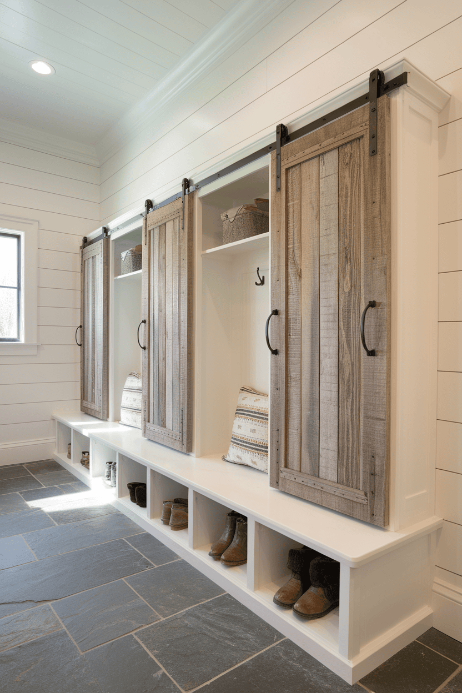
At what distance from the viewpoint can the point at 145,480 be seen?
2.88m

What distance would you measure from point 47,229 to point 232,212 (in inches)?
93.8

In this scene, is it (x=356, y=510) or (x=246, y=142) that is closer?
(x=356, y=510)

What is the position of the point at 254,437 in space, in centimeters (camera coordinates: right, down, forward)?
(12, 48, 227)

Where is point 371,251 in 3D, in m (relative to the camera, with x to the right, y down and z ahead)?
(0.49, -0.34, 1.52)

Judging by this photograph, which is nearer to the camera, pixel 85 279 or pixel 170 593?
pixel 170 593

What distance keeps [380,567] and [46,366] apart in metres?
3.41

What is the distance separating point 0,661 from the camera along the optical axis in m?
1.42

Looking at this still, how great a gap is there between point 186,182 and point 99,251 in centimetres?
145

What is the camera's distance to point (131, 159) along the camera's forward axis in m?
3.70

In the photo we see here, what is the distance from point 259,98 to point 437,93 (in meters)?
1.09

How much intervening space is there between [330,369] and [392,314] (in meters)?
0.32

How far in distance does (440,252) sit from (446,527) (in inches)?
40.5

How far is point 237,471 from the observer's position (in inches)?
87.8

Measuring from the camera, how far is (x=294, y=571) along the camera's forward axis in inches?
64.7

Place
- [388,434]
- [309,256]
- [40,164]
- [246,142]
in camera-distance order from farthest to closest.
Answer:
[40,164] → [246,142] → [309,256] → [388,434]

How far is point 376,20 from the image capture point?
1774mm

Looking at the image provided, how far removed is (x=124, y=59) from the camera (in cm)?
288

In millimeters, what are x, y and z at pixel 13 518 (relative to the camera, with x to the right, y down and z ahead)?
(-1304, 1028, 2580)

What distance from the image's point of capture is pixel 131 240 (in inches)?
145

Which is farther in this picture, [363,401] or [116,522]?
[116,522]

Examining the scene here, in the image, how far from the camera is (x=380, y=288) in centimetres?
149

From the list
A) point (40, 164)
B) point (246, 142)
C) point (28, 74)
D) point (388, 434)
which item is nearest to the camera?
point (388, 434)
